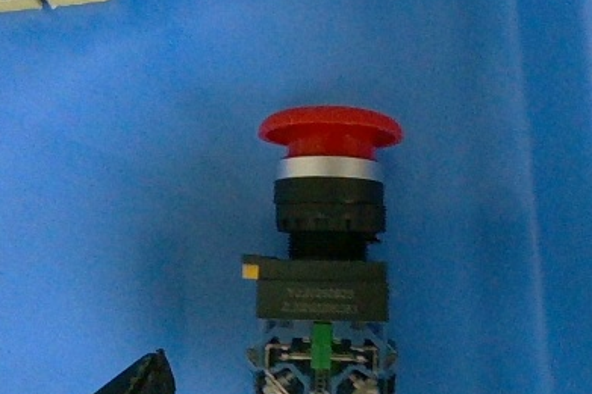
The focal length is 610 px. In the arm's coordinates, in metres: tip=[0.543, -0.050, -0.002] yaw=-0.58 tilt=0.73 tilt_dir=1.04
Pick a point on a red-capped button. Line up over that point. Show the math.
Red-capped button: at (324, 276)
Spot straight below the gripper: (393, 358)
Error right in the image ≈ -0.016 m
Error up in the image ≈ 0.019 m
Image right, in the arm's axes = (cos(yaw), sin(yaw)) = (cos(-0.58), sin(-0.58)) = (0.836, -0.548)
Image up, in the arm's axes = (-sin(yaw), cos(yaw)) = (0.548, 0.836)
Move = error right × image right + error up × image up = -0.016 × (0.836, -0.548) + 0.019 × (0.548, 0.836) = (-0.003, 0.025) m
Goal = tip + move = (0.543, -0.050) + (-0.003, 0.025) = (0.540, -0.025) m
Length of the move = √((-0.003)² + 0.025²) = 0.025 m
Lined up already (within 0.02 m)? 0.025 ≥ 0.02, so no
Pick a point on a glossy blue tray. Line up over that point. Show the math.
Glossy blue tray: at (535, 87)
Spot straight below the gripper: (393, 358)
Error right in the image ≈ 0.043 m
Error up in the image ≈ 0.079 m
Image right, in the arm's axes = (cos(yaw), sin(yaw)) = (cos(-0.58), sin(-0.58)) = (0.836, -0.548)
Image up, in the arm's axes = (-sin(yaw), cos(yaw)) = (0.548, 0.836)
Move = error right × image right + error up × image up = 0.043 × (0.836, -0.548) + 0.079 × (0.548, 0.836) = (0.079, 0.042) m
Goal = tip + move = (0.543, -0.050) + (0.079, 0.042) = (0.622, -0.008) m
Length of the move = √(0.079² + 0.042²) = 0.089 m
Lined up already (within 0.02 m)? 0.089 ≥ 0.02, so no
